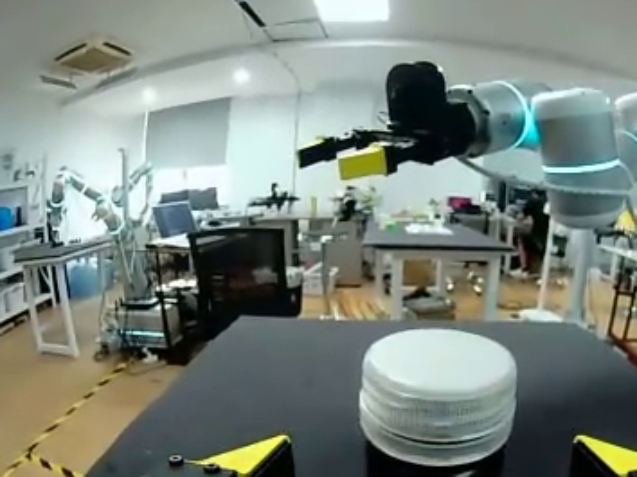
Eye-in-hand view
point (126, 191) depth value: 3001 millimeters
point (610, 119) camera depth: 340 millimeters
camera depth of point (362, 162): 336 millimeters
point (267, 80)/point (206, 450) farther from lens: point (267, 80)
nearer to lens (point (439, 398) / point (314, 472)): point (439, 398)
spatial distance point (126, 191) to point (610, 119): 3348 millimeters
